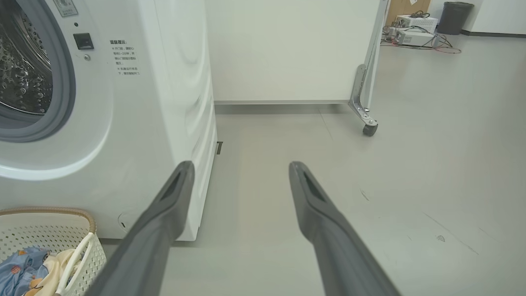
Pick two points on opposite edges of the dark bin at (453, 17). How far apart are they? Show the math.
Actual size ≈ 21.9 cm
Opposite edges: (442, 14), (465, 21)
Size in pixels = √((465 - 442)² + (21 - 14)²) = 24 px
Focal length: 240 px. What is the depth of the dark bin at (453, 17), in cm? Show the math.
Depth = focal length · actual size / size in pixels = 240 · 21.9 / 24 = 219.0 cm
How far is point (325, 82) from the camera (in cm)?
97.3
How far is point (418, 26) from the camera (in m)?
2.180
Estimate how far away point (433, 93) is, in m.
1.214
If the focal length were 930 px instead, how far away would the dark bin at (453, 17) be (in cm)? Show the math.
Depth = focal length · actual size / size in pixels = 930 · 21.9 / 24 = 848.6 cm
